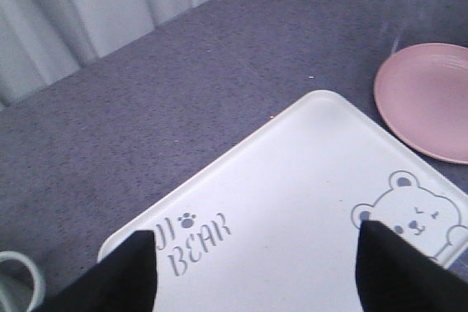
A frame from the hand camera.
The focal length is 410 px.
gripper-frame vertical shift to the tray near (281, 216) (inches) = down 6.8
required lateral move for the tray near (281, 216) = right
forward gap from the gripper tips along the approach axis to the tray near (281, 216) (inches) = 12.1
